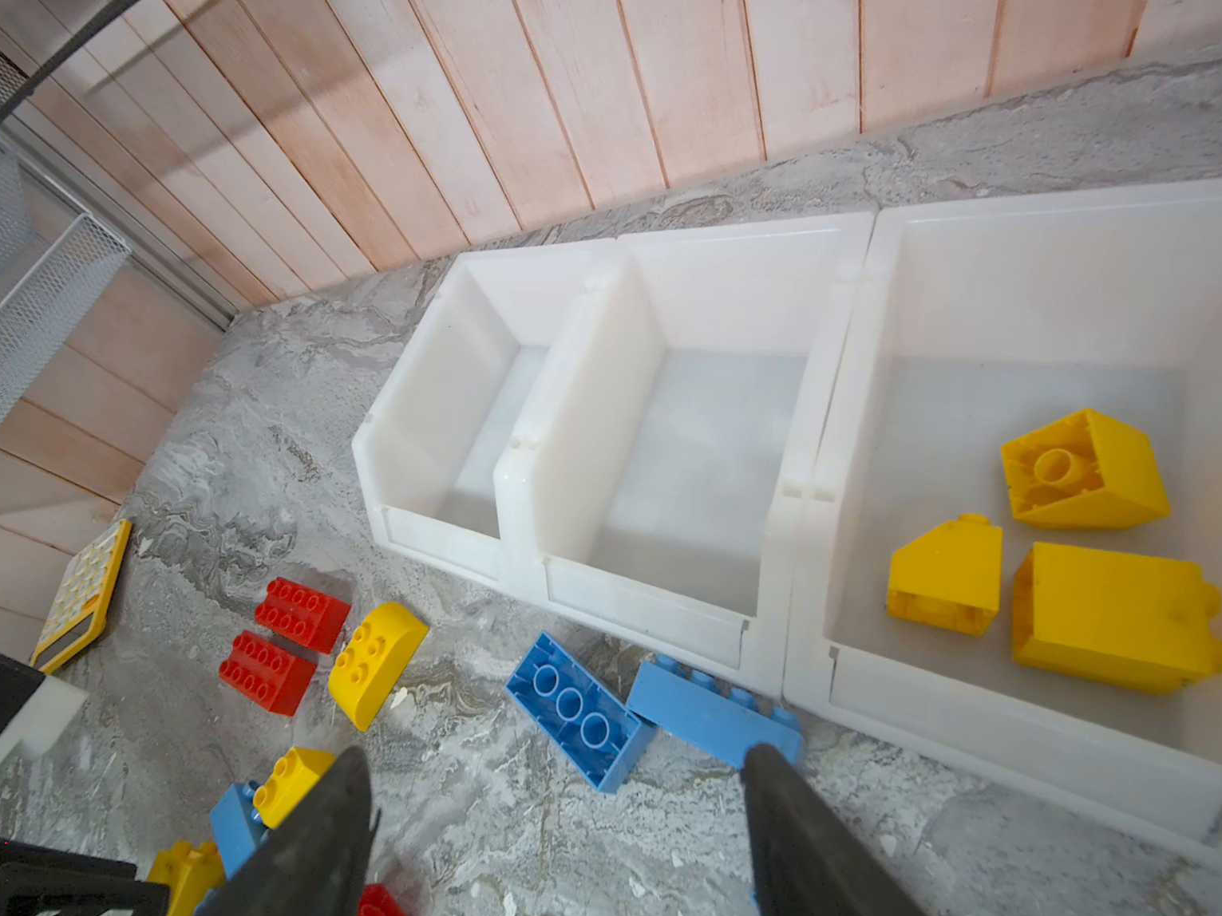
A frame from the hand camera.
(1) In relation to the small yellow lego located at x=371, y=663, is the blue brick located at x=568, y=703 right or left in the image?
Solution: right
(2) Is the width of the small yellow lego located at x=371, y=663 shorter than 1.9 cm? Answer yes or no.
Solution: No.
